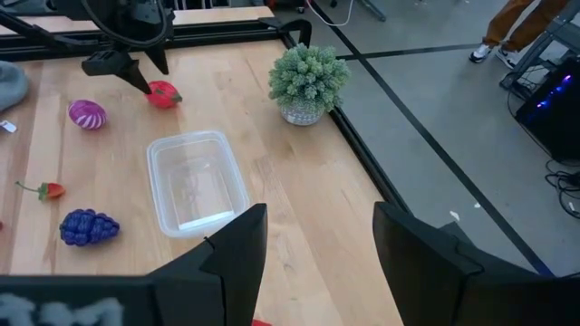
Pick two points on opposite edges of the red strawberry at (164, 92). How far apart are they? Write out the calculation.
Real size ~ 4.8 cm
Edge pixels: (160, 107), (168, 83)
Apparent size = sqrt((168 - 160)**2 + (107 - 83)**2) = 25 px
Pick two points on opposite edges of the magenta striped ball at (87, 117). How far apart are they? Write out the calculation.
Real size ~ 4.8 cm
Edge pixels: (87, 100), (87, 129)
Apparent size = 129 - 100 = 29 px
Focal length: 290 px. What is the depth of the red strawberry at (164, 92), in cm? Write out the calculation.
Distance from the camera = focal length * real size / apparent size = 290 * 4.8 / 25 = 55.7 cm
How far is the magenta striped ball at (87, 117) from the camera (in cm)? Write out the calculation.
Distance from the camera = focal length * real size / apparent size = 290 * 4.8 / 29 = 48.0 cm
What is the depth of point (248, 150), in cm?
53.4
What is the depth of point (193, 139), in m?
0.479
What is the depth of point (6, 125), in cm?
49.2
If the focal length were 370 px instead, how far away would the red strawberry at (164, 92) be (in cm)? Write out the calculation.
Distance from the camera = focal length * real size / apparent size = 370 * 4.8 / 25 = 71.0 cm
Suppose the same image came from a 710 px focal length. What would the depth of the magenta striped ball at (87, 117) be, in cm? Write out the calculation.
Distance from the camera = focal length * real size / apparent size = 710 * 4.8 / 29 = 117.5 cm
